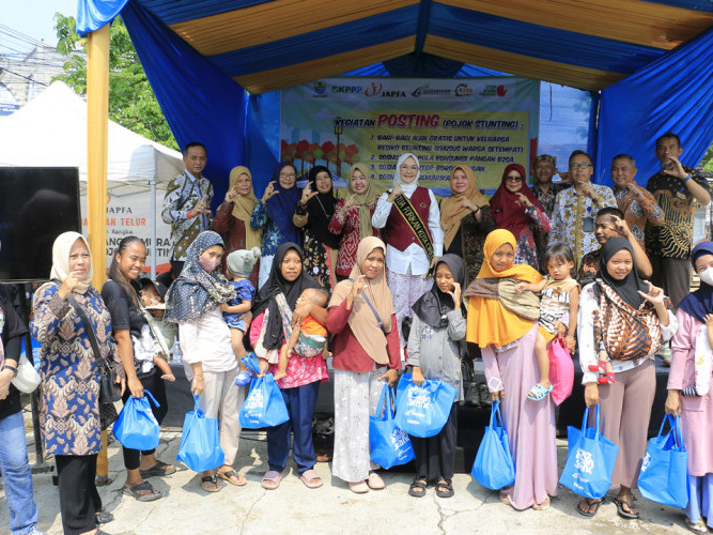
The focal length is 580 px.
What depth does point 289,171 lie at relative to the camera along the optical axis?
17.0ft

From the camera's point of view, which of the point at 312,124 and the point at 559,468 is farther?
the point at 312,124

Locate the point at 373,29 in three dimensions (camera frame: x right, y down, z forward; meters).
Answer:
(0.15, -2.12, 5.12)

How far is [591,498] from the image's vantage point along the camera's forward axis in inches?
128

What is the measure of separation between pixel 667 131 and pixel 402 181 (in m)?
2.63

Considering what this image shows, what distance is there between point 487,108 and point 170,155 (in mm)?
3395

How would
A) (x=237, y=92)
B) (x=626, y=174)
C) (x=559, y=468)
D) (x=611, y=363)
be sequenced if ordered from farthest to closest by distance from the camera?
(x=237, y=92), (x=626, y=174), (x=559, y=468), (x=611, y=363)

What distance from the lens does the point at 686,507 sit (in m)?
3.26

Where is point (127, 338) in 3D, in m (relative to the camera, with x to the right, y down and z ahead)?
(-1.31, 0.41, 3.28)

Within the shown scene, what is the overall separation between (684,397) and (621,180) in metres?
2.17

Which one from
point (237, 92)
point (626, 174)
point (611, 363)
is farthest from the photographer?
point (237, 92)

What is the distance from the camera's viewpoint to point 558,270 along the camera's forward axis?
141 inches

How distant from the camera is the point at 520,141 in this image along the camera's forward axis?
6137mm

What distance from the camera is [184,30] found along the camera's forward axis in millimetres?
4542

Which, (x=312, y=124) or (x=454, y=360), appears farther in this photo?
(x=312, y=124)

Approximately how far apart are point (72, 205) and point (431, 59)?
14.0 ft

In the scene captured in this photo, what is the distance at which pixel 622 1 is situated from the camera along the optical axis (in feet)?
13.1

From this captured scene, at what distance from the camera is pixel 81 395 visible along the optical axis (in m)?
2.96

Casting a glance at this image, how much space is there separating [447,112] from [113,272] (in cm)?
402

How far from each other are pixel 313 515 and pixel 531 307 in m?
1.76

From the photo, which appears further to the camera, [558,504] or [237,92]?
[237,92]

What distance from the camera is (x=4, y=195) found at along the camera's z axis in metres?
3.57

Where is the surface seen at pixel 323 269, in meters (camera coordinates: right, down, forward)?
(-0.29, 0.01, 5.10)
